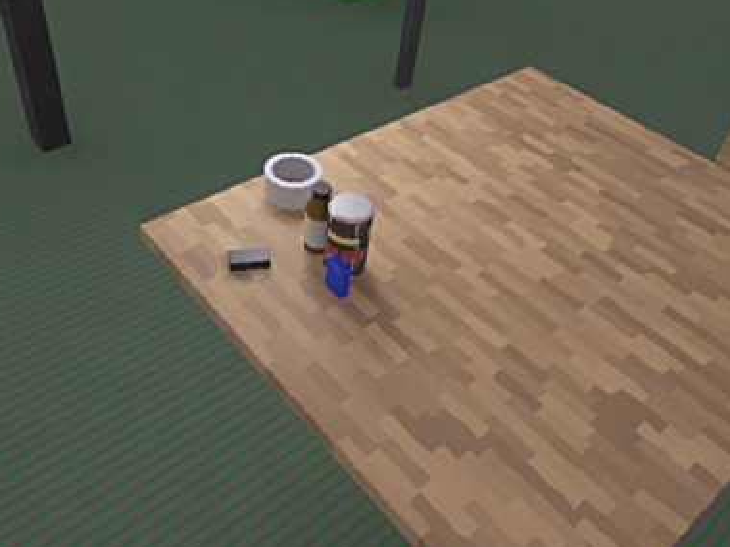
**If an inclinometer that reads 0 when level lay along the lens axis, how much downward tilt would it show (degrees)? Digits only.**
44

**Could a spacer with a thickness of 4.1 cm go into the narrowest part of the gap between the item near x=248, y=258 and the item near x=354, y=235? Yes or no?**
yes

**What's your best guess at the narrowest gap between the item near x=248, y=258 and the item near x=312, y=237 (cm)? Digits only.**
5.9

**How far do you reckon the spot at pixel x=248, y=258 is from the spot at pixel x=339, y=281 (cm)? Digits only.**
14.7

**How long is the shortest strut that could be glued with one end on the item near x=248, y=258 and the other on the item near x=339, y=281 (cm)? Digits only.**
8.7

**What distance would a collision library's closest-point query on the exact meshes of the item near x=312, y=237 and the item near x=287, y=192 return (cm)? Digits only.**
7.0

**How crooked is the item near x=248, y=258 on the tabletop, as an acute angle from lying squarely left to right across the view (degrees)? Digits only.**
13

